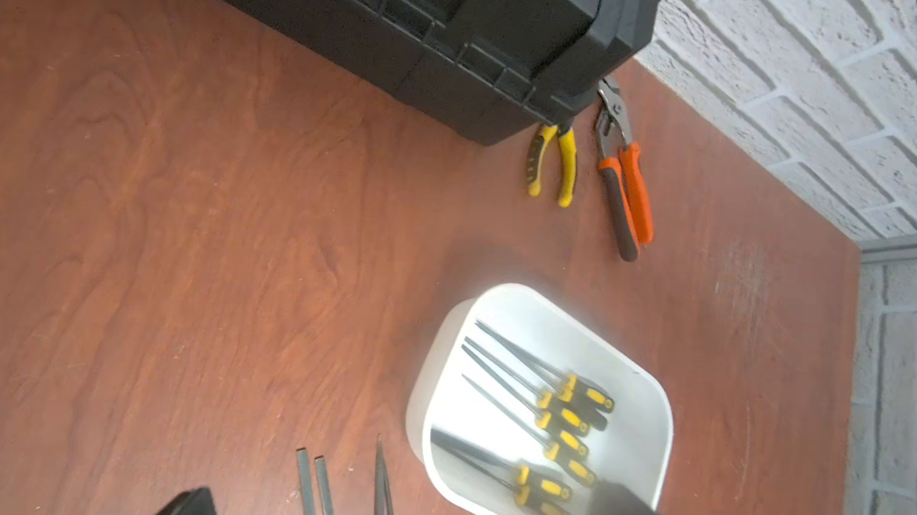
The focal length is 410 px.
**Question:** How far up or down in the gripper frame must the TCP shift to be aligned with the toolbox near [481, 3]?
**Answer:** up by 11.2 cm

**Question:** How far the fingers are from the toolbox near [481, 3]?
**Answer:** 25.6 cm

